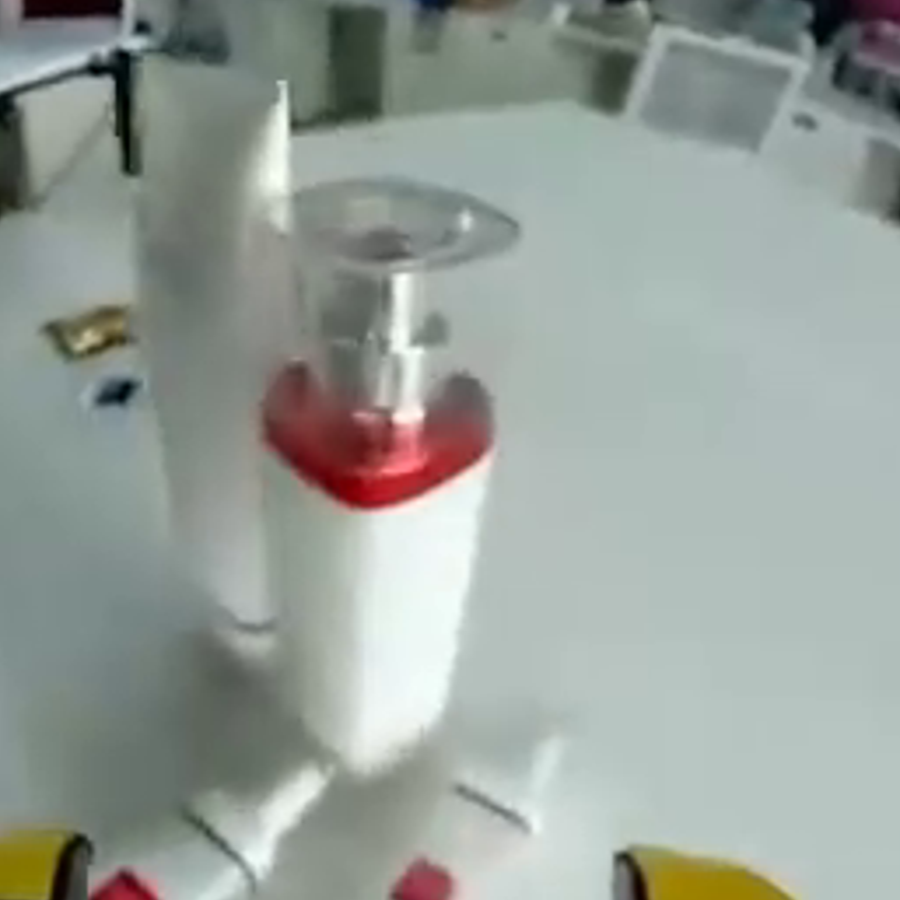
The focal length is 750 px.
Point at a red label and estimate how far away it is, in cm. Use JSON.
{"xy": [425, 891], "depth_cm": 16.4}
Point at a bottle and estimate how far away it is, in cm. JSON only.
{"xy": [376, 428], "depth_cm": 13.2}
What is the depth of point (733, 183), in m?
0.755
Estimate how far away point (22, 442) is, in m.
0.337
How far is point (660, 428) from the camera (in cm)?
35.8
